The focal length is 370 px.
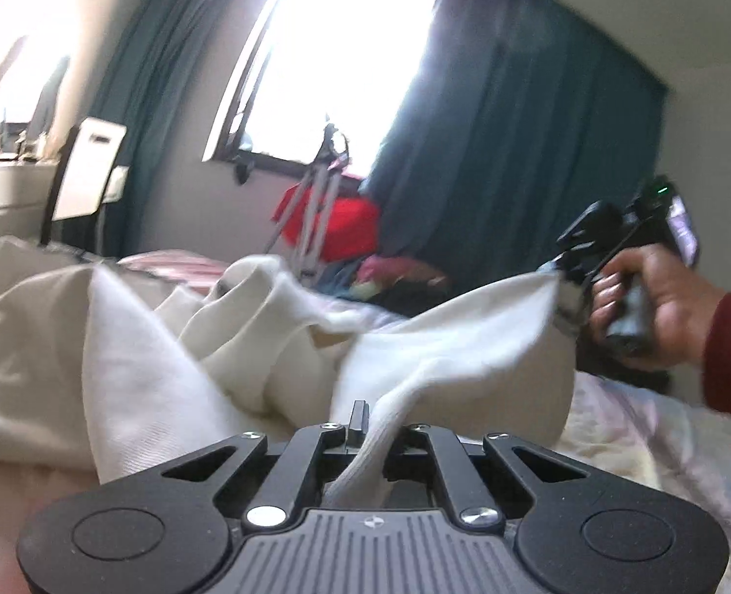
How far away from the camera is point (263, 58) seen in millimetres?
1564

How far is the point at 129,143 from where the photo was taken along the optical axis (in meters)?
1.397

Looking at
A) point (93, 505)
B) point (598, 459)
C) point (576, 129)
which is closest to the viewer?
point (93, 505)

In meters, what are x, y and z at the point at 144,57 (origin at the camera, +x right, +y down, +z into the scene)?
(-1.106, -1.219, 1.270)

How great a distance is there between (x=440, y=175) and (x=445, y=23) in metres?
0.859

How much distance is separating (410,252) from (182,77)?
1.453m

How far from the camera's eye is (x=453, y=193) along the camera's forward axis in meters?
1.633

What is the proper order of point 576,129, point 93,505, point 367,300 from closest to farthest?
point 93,505
point 367,300
point 576,129

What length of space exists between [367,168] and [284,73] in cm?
69.9

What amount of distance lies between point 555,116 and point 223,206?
1.752 metres

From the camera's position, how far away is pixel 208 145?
156.1 centimetres

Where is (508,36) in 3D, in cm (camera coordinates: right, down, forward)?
(73.5, -139.5, 144.8)

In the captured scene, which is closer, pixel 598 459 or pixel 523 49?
pixel 598 459

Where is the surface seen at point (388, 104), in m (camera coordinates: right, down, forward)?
(0.109, -0.973, 1.649)

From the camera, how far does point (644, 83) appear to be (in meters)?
1.464

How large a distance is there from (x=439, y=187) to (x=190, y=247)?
1.225 meters

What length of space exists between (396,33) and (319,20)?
417 mm

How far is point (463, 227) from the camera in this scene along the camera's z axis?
167.9 cm

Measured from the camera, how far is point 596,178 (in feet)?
5.364

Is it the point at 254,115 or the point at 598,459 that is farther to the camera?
the point at 254,115

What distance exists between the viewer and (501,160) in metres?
1.604

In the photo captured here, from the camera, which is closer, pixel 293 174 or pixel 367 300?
pixel 367 300

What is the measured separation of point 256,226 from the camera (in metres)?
1.656
